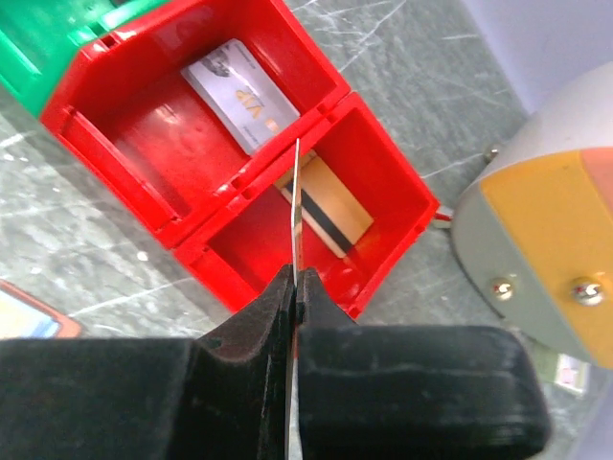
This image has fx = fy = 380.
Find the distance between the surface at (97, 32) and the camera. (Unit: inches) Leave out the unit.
8.7
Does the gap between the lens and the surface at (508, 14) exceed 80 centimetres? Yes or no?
No
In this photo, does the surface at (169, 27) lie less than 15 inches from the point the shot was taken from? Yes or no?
Yes
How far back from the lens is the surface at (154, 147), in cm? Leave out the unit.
30.0
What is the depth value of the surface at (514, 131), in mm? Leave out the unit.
491
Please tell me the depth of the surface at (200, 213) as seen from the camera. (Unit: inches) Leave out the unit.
9.7
